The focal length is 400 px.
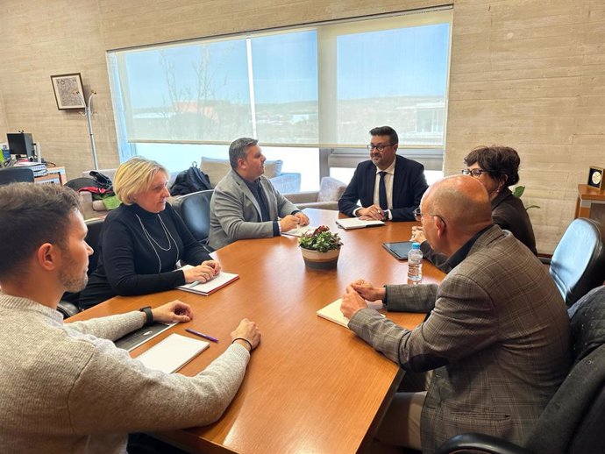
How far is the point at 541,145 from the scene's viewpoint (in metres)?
3.44

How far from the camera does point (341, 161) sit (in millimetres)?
4578

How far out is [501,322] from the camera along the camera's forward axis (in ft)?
3.34

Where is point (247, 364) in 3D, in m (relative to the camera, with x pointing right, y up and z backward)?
(-0.15, -0.38, -1.13)

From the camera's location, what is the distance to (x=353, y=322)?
49.8 inches

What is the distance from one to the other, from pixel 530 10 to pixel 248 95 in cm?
293

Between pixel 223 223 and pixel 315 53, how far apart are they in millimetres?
2685

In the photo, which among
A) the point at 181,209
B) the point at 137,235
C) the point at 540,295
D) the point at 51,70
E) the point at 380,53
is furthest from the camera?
the point at 51,70

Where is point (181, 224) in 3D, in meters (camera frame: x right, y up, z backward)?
(-0.63, 0.01, -2.09)

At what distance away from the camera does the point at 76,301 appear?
1.88m

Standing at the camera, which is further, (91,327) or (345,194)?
(345,194)

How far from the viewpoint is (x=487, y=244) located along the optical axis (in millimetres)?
1093

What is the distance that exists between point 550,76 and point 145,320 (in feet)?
11.7

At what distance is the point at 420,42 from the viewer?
3779mm

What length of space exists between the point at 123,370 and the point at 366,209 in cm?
211

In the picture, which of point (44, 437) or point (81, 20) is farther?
point (81, 20)

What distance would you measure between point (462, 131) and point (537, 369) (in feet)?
10.1

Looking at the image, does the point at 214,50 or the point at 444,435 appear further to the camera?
the point at 214,50

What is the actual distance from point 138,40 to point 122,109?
1006 mm

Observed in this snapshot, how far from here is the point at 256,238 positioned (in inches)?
92.4

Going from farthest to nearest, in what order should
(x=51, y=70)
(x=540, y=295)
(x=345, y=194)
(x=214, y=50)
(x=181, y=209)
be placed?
(x=51, y=70) → (x=214, y=50) → (x=345, y=194) → (x=181, y=209) → (x=540, y=295)

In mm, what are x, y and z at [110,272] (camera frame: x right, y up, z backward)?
(-777, -182, -1627)

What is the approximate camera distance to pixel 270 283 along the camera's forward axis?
66.6 inches
